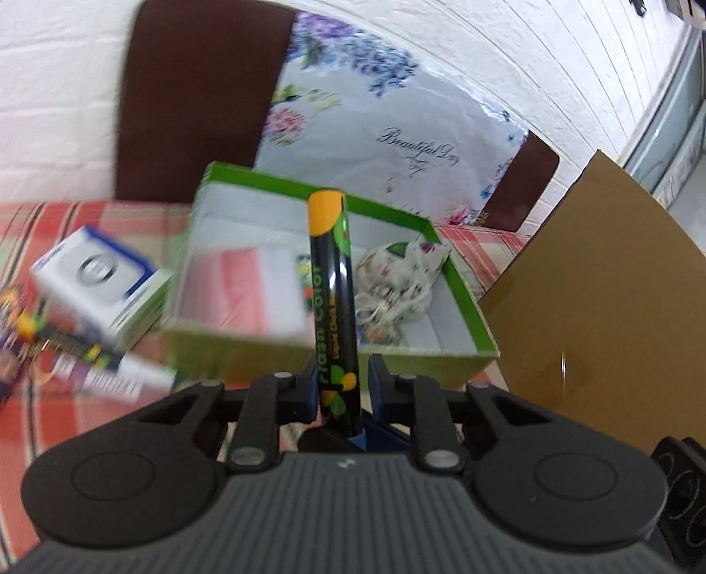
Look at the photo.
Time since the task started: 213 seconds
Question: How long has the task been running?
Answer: The task has been running for 213 seconds.

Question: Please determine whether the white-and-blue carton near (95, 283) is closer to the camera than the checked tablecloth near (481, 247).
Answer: Yes

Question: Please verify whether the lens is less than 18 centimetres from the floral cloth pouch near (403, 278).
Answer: No

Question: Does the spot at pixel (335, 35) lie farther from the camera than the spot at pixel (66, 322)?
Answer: Yes

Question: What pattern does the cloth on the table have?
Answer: It has a plaid pattern of red and pale areas with dark stripes.

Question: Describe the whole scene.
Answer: A black gripper is holding an upright black tube with an orange tip in front of a green-rimmed open box. The box sits on a plaid cloth with a small white and blue carton and some other small items to its left. Behind it are a white brick wall and a shiny sheet printed with flowers, and a brown cardboard panel stands on the right.

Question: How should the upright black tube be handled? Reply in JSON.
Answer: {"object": "black tube with an orange tip", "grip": "hold it gently around the middle", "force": "light to moderate", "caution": "keep it upright and avoid squeezing hard"}

